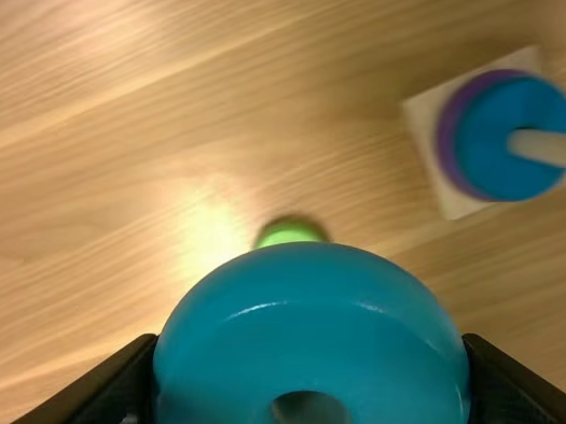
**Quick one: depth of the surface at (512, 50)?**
approx. 0.261 m

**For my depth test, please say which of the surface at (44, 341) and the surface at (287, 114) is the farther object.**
the surface at (44, 341)

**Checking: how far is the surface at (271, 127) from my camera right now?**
approx. 0.279 m

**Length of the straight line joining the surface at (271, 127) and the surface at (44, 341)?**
approx. 0.235 m

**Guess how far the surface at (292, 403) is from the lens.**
approx. 0.087 m

